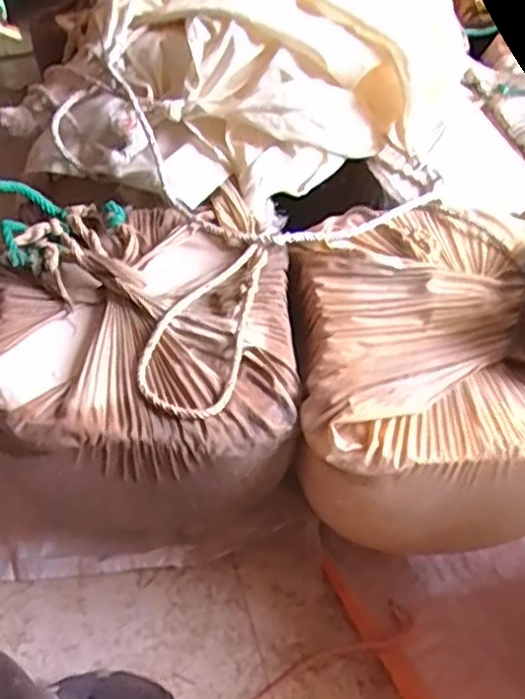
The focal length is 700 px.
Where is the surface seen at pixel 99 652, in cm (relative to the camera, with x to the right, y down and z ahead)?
(-17.2, 31.8, 75.0)

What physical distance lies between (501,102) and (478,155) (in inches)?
6.25

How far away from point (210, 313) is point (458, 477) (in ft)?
0.902

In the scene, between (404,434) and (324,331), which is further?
(324,331)

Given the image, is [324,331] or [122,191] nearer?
[324,331]

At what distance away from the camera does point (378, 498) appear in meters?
0.642

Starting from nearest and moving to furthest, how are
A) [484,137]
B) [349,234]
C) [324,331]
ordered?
[324,331] → [349,234] → [484,137]

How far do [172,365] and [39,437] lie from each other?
0.132 meters

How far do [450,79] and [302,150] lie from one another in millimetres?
348

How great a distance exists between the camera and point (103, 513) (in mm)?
734

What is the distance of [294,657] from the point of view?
787 millimetres

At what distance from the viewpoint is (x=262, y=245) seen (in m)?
0.748

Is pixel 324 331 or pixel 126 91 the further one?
pixel 126 91

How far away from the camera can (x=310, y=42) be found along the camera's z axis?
81.8 centimetres

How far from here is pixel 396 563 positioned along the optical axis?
83.6 cm

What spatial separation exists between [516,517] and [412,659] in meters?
0.204

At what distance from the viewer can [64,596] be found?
31.09 inches

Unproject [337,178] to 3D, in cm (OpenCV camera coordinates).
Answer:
(9.4, -21.4, 87.6)

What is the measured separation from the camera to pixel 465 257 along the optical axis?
2.539ft

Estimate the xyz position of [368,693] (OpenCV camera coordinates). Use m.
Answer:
(0.111, 0.361, 0.765)

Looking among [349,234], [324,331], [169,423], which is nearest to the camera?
[169,423]

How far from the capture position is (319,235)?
2.534 ft

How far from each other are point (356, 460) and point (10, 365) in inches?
12.89
